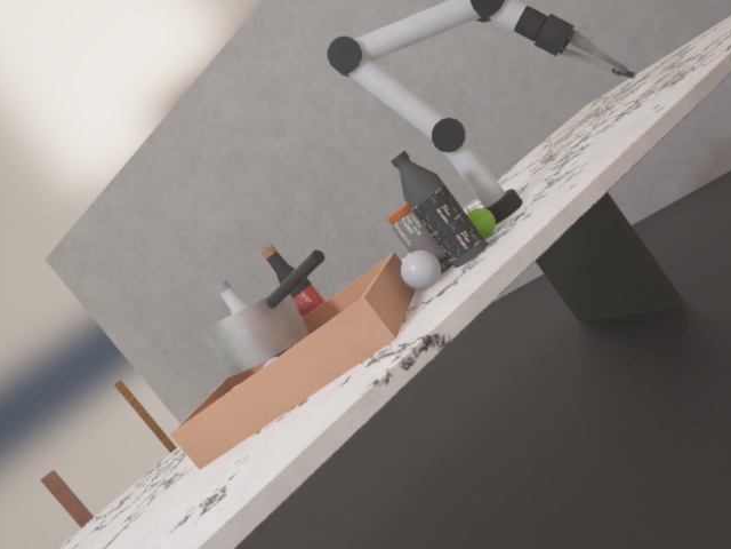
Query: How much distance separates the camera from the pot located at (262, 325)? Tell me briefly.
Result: Its depth is about 100.7 cm.
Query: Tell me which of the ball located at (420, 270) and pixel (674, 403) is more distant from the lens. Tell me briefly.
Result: Pixel (674, 403) is further.
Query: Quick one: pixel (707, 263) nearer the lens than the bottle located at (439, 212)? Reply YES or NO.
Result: NO
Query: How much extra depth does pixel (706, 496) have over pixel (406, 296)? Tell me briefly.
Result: Estimated 39.5 cm.
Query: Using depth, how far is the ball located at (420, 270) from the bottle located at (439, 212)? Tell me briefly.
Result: Somewhere around 9.9 cm.
